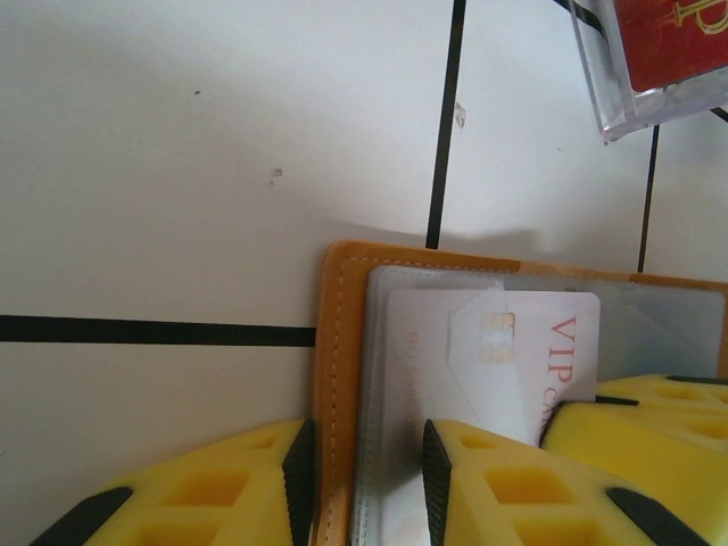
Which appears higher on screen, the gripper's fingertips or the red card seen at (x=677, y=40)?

In the image, the red card seen at (x=677, y=40) appears higher than the gripper's fingertips.

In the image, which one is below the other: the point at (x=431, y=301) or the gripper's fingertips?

In the image, the gripper's fingertips are below the point at (x=431, y=301).

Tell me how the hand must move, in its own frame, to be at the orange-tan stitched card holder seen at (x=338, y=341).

Travel 0.006m to the left, 0.020m up and 0.007m forward.

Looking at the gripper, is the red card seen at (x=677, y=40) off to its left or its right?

right

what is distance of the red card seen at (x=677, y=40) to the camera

About 0.126m.

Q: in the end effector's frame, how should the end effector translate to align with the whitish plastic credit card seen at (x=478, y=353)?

Move the gripper 0.024m to the right and 0.013m up.

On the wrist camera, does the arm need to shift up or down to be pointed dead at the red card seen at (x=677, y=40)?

Shift up.

